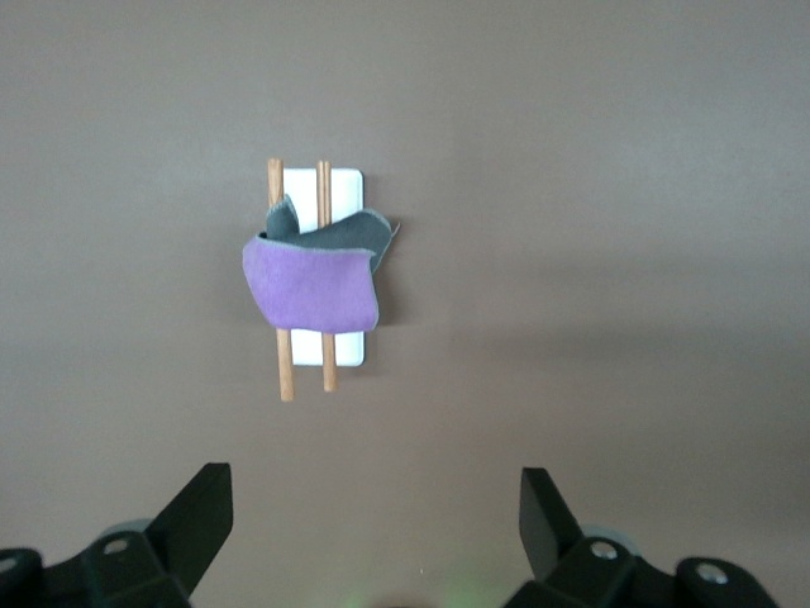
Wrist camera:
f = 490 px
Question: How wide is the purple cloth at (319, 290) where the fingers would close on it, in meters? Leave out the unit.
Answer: 0.078

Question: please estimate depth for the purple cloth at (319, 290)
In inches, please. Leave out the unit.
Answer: 19.2

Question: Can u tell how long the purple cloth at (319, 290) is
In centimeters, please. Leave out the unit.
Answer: 12.9

